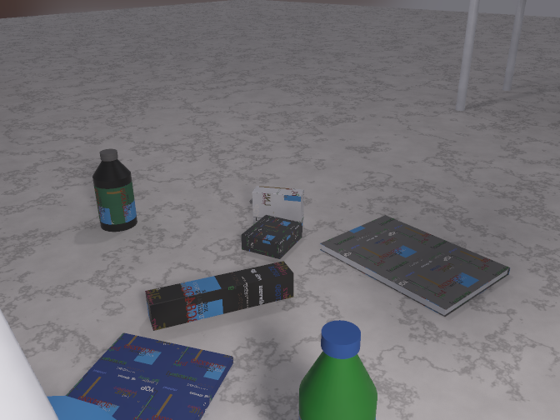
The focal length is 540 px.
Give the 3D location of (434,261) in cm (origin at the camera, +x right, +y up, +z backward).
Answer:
(24.6, -8.1, -85.5)

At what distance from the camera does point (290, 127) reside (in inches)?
62.04

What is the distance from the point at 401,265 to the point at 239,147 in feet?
2.26

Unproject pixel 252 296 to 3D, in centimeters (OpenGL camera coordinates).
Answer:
(-4.0, -12.2, -76.0)

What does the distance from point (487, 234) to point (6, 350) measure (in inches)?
33.94

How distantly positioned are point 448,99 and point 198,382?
5.064 feet

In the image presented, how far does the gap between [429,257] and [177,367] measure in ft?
1.45

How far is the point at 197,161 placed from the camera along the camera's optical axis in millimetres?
1322

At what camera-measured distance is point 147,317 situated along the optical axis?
2.449ft

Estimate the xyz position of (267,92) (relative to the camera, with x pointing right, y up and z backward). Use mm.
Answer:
(-48, 438, -1999)

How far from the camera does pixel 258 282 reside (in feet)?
2.48

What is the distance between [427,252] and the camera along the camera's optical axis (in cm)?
88.2

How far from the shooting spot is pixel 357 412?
1.335 feet

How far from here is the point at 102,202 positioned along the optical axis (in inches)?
37.82

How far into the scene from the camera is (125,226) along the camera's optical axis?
38.78 inches

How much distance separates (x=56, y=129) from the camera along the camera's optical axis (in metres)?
1.58

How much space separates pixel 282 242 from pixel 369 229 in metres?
0.17
